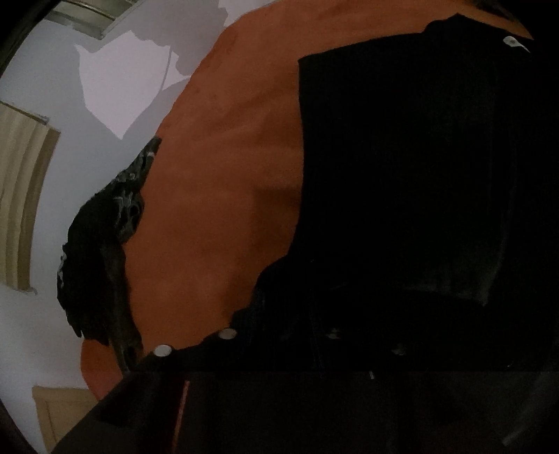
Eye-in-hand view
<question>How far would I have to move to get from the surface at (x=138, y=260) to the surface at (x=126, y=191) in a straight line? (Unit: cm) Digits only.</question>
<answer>28.1</answer>
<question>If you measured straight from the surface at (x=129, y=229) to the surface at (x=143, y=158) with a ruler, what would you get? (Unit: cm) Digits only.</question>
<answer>25.7</answer>
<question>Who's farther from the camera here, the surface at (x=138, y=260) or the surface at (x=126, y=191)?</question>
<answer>surface at (x=126, y=191)</answer>
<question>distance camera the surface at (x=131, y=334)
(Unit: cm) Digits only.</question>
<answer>28.5</answer>
